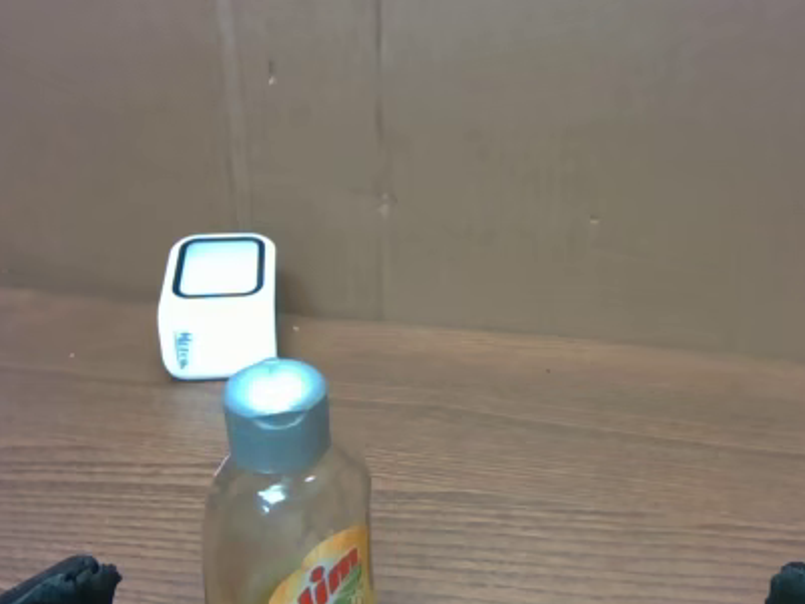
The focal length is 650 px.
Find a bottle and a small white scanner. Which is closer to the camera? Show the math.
Bottle: at (286, 520), depth ~ 19.7 cm
Small white scanner: at (217, 283), depth ~ 53.4 cm
Depths: 19.7 < 53.4
Answer: bottle
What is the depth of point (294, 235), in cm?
63.5
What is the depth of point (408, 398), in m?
0.52
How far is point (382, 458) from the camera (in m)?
0.44
